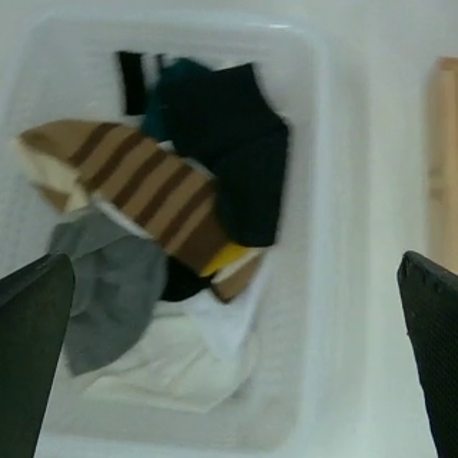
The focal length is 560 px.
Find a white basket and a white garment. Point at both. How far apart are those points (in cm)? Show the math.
White basket: at (65, 76), depth ~ 50.7 cm
White garment: at (169, 369), depth ~ 44.5 cm
Difference across the image ~ 26.7 cm
Depth difference = 50.7 - 44.5 = 6.2 cm
Straight-line distance = sqrt(difference across the image**2 + depth difference**2) = sqrt(26.7**2 + 6.2**2) = 27.4 cm
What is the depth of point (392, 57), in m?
0.58
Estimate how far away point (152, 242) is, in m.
0.47
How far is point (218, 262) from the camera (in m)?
0.46
